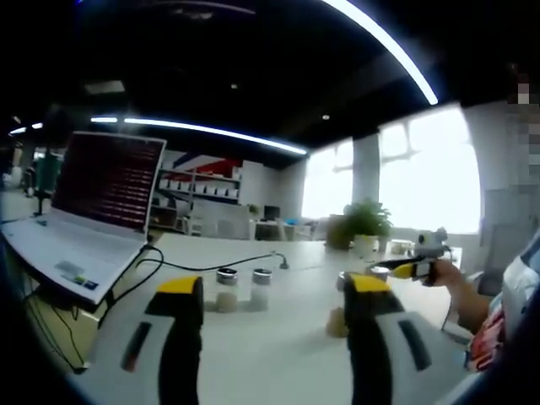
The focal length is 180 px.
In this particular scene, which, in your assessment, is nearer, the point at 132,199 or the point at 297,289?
the point at 132,199

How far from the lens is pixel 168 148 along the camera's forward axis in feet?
14.527

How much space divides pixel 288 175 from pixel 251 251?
468.9 cm

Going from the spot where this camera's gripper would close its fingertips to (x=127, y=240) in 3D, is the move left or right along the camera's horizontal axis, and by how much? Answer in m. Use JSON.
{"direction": "left", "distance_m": 0.300}

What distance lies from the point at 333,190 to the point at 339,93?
2.051 metres

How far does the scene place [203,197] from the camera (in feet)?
15.515

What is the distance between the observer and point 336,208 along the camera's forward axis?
3526 mm

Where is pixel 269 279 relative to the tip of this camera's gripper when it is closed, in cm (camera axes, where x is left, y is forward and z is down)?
(0.8, 23.0, 12.1)

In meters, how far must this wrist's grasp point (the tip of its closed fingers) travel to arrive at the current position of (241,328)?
0.234

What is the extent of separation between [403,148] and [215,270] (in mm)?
2960

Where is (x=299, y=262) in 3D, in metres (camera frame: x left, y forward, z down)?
(-0.114, 0.777, 0.290)

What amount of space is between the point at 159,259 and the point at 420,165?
2975 mm

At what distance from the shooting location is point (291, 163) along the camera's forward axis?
5360 millimetres

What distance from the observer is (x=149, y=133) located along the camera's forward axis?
3.710 metres

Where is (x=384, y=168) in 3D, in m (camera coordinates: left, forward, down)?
(-1.842, 2.513, -0.534)

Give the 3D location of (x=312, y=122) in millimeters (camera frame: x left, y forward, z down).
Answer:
(-750, 3178, -1521)

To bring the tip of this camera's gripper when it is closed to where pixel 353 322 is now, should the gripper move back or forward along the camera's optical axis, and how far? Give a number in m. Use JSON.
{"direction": "back", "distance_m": 0.058}

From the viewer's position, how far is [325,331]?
260 mm

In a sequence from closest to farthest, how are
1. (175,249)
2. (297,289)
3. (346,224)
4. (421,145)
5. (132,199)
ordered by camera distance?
(132,199) < (297,289) < (175,249) < (346,224) < (421,145)

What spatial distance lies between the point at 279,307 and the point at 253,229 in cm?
275.4

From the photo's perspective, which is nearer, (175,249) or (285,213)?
(175,249)

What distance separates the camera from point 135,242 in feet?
0.890

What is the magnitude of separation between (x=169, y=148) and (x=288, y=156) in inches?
147.50

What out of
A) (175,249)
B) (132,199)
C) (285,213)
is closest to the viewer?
(132,199)

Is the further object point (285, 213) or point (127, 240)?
point (285, 213)

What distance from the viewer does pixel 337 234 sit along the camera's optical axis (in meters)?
1.163

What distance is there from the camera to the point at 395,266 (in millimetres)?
320
